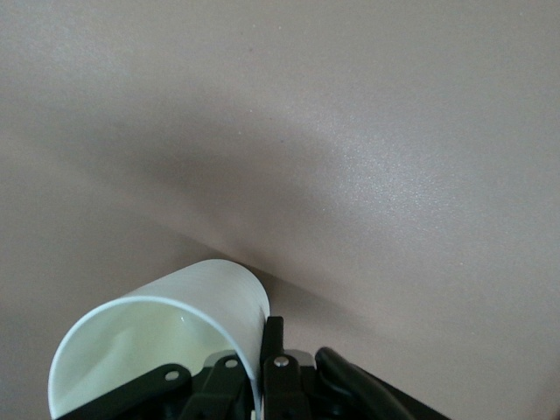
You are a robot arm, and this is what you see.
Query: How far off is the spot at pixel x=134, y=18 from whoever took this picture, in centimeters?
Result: It's 17.0 cm away.
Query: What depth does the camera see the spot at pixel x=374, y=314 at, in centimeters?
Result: I'd estimate 18.6 cm.
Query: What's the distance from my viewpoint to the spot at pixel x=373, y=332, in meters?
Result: Estimated at 0.188 m.
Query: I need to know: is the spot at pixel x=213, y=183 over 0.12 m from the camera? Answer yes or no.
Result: Yes.
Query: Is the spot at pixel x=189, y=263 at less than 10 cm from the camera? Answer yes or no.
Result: No.
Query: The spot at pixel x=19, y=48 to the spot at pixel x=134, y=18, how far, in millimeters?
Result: roughly 62 mm
